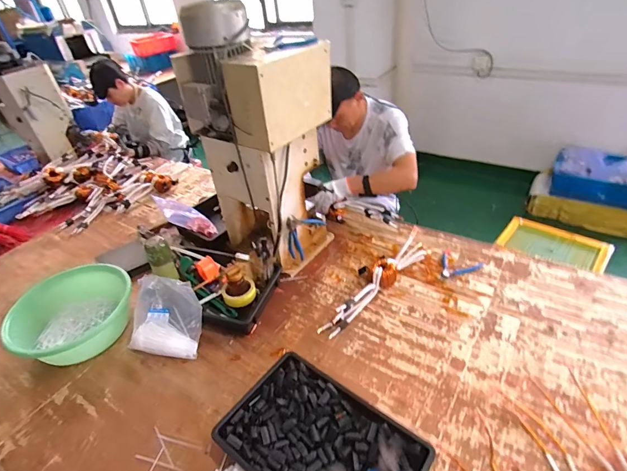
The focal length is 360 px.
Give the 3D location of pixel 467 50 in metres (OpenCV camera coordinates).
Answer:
(1.002, -1.202, 2.373)

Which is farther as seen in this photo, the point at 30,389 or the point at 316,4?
the point at 316,4

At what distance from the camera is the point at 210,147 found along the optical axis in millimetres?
1044

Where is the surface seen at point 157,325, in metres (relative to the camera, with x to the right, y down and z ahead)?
(-0.412, 0.239, 0.941)

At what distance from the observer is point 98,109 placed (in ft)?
7.201

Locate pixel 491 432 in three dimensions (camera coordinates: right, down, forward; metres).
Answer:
(0.357, 0.394, 0.728)

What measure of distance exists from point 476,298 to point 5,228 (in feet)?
5.643

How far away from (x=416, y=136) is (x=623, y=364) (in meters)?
2.217

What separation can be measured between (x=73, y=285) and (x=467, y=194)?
2382 mm

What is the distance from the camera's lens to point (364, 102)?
4.455 ft

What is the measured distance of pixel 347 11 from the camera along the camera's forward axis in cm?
233.8

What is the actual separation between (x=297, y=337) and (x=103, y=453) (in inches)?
19.44

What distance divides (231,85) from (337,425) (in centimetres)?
78.3

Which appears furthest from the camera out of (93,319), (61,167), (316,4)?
(316,4)

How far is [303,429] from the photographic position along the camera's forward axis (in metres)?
0.736

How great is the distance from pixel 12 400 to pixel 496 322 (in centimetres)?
121.9

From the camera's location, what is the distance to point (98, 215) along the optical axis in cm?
151.5

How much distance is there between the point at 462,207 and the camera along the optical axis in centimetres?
253.6

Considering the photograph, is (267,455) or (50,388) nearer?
(267,455)

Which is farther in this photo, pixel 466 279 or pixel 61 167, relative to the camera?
pixel 61 167

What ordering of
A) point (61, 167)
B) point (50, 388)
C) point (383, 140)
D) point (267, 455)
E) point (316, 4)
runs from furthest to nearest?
point (316, 4), point (61, 167), point (383, 140), point (50, 388), point (267, 455)

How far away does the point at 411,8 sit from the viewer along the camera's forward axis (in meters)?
2.278

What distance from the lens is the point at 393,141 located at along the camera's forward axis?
132.2 cm
